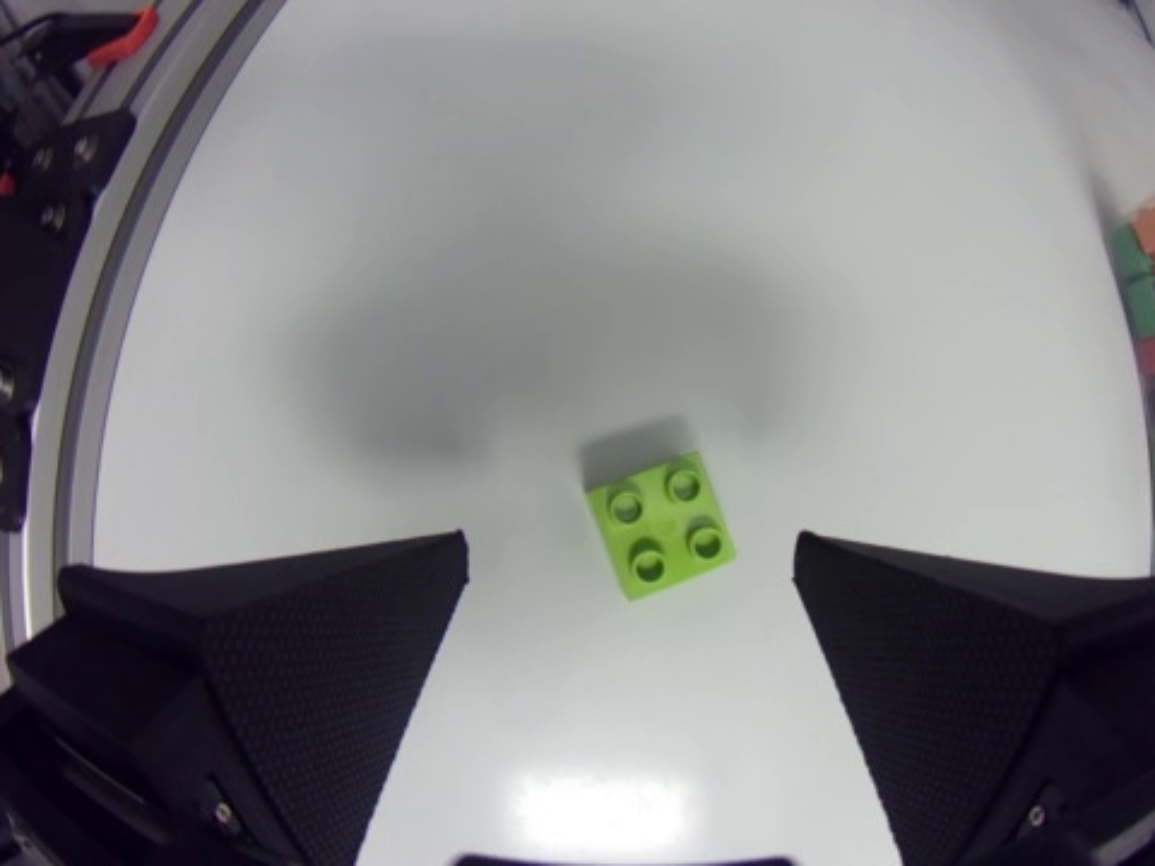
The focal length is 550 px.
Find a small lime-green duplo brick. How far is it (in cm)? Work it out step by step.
Position in the image: (655, 513)
Endpoints: (607, 547), (717, 505)
Size in the image = √((717 - 607)² + (547 - 505)²) = 118 px
Actual size ≈ 3.1 cm
Depth = focal length × actual size / size in the image = 550 × 3.1 / 118 = 14.4 cm
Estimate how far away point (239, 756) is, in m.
0.036
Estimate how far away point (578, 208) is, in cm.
17.5
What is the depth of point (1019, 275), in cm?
20.2
